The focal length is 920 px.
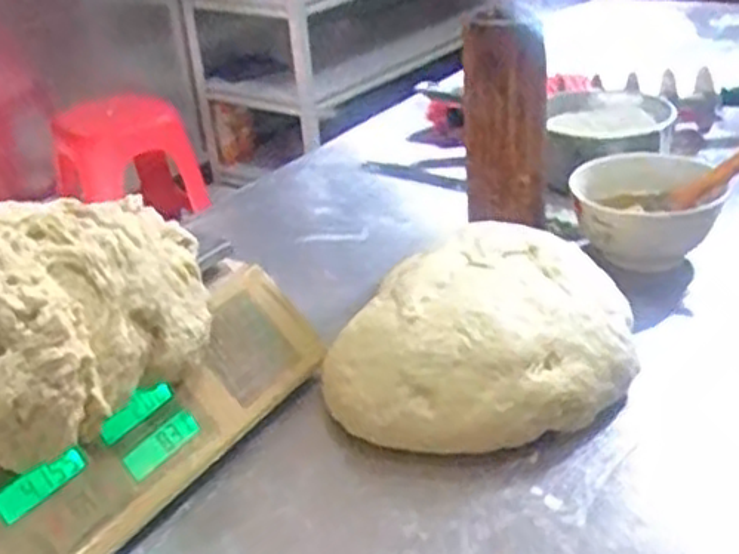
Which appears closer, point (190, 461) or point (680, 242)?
point (190, 461)

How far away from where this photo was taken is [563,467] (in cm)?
66.9

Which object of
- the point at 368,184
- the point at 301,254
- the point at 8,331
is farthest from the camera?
the point at 368,184

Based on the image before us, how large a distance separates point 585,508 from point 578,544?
0.033 meters

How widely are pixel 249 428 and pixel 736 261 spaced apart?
1.718 feet

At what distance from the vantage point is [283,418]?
0.738 meters

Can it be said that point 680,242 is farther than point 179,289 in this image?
Yes

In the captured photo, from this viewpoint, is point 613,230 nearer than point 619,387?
No

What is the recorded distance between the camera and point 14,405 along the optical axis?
565 millimetres

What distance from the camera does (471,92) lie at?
916 mm

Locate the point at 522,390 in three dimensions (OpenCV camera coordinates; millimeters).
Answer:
(111, 82, 670)

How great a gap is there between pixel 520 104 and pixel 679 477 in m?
0.392

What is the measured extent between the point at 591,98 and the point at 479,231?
442 millimetres

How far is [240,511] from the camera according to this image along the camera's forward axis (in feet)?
2.150

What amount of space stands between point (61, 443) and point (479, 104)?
520 millimetres

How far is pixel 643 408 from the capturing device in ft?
2.376

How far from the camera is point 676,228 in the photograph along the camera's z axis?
0.890 m

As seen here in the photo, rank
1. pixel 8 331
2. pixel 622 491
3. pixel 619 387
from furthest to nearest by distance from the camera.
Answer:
1. pixel 619 387
2. pixel 622 491
3. pixel 8 331

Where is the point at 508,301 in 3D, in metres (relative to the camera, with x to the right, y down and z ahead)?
(0.108, 0.019, 0.715)

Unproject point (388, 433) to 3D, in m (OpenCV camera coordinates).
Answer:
(0.014, 0.115, 0.679)

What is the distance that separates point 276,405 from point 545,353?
0.218m

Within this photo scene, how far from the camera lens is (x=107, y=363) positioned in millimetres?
615

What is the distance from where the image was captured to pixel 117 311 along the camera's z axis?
0.630 m
